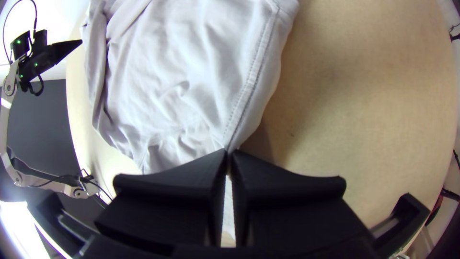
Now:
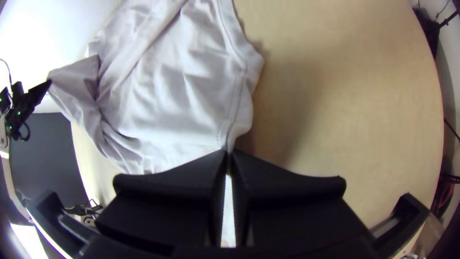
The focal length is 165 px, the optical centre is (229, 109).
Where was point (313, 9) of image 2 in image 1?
out of view
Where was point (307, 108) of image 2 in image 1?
[347, 71]
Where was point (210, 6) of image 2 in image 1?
out of view
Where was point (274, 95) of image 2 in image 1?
[313, 50]
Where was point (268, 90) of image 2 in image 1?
[306, 44]
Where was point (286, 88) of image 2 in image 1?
[327, 45]
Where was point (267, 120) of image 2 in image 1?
[303, 78]
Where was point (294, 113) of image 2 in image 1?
[333, 74]
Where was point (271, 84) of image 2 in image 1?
[310, 38]
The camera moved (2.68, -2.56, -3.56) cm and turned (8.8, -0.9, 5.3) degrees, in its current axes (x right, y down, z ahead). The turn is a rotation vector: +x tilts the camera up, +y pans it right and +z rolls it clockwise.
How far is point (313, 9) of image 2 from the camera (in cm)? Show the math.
In image 1: out of view, so can't triangulate
Depth by eye ≈ 15.1 cm
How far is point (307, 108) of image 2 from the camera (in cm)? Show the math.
In image 1: (347, 71)
Lens distortion: too large to triangulate
Depth by eye ≈ 16.0 cm
